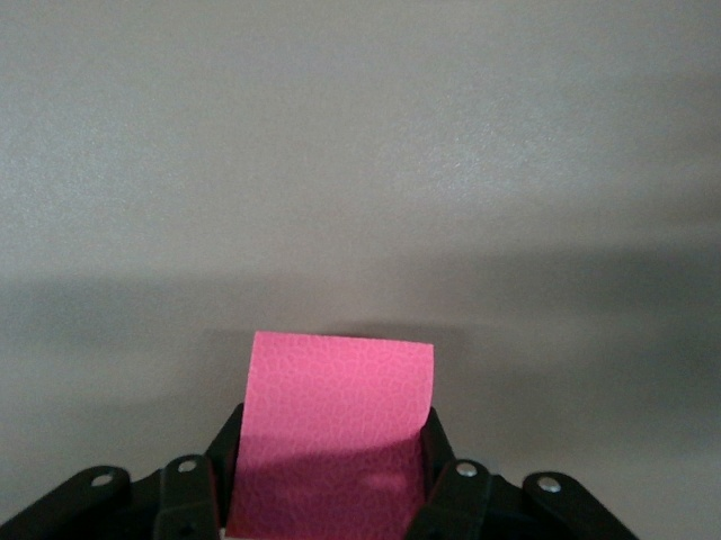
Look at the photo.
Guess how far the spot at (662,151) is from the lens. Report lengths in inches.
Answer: Approximately 7.6 in.
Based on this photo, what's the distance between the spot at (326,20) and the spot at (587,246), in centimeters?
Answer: Approximately 14.9 cm.
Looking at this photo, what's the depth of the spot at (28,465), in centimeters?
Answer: Approximately 19.3 cm.
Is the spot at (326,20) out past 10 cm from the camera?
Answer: Yes.
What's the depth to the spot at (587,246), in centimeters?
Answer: Approximately 19.5 cm.
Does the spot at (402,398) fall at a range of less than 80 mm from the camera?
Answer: No.
